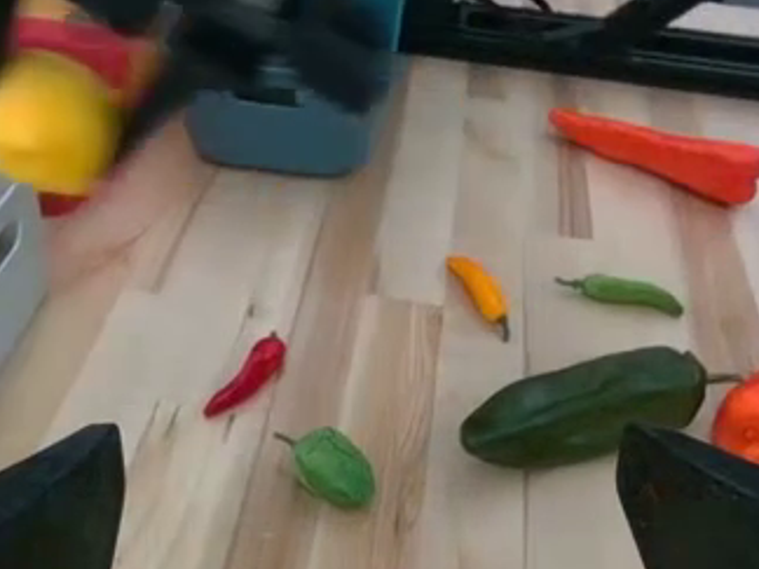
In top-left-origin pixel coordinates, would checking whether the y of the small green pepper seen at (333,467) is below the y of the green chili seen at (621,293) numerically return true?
No

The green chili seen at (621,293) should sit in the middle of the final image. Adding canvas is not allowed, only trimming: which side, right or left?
Left

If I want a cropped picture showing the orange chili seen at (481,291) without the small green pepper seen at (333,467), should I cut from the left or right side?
Left

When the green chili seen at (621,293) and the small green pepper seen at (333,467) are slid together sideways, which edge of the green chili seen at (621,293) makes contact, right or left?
Left

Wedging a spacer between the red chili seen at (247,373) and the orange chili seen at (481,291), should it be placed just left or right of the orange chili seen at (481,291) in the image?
Left

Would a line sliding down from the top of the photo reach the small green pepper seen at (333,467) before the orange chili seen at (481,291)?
No

